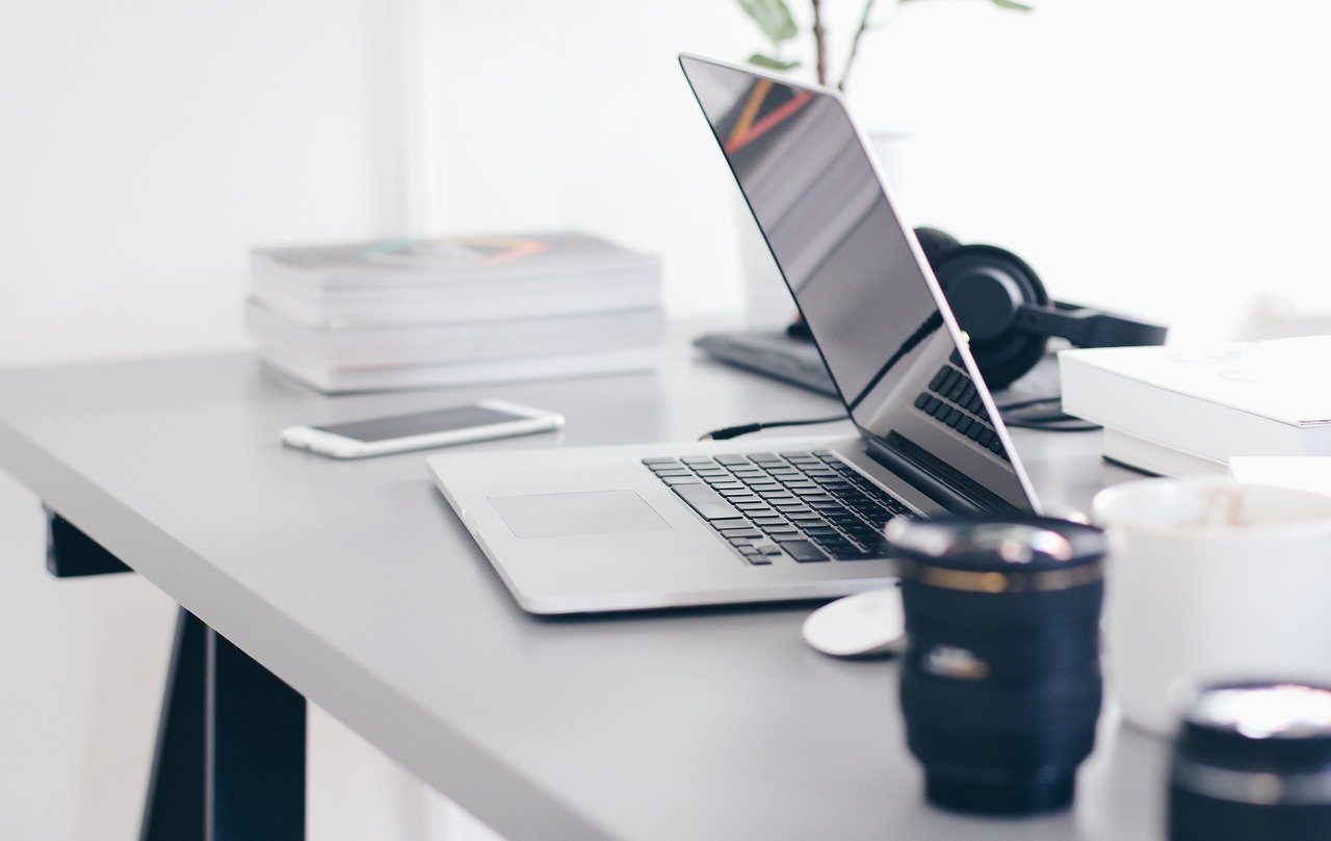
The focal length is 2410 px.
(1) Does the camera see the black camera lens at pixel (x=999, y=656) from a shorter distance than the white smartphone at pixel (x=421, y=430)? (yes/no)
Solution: Yes.
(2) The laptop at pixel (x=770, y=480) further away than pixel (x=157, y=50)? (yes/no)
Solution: No.
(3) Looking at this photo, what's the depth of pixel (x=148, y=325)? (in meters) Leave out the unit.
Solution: 2.069
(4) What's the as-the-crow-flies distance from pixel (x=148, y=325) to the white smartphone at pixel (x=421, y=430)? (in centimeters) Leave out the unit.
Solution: 61.0
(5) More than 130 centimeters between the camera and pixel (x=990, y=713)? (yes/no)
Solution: No.
